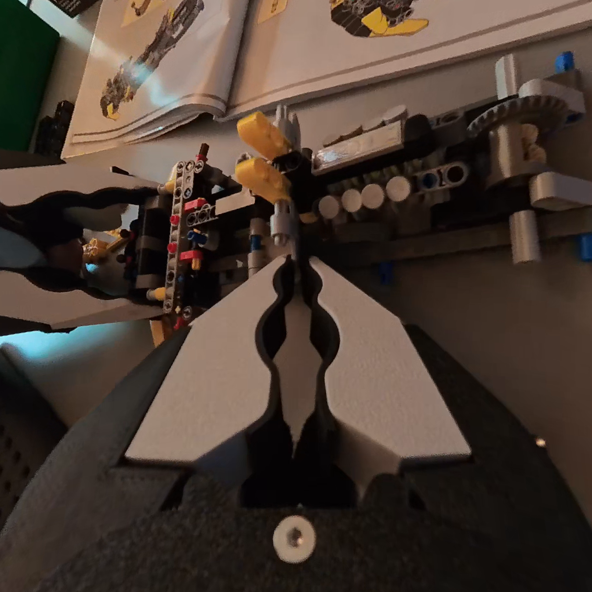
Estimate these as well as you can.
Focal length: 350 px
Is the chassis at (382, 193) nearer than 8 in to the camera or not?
yes
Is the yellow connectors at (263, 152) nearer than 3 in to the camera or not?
no
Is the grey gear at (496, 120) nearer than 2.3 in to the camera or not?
no
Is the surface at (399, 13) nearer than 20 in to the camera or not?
yes
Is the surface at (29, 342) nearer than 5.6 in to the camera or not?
no
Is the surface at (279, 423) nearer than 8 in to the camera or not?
yes
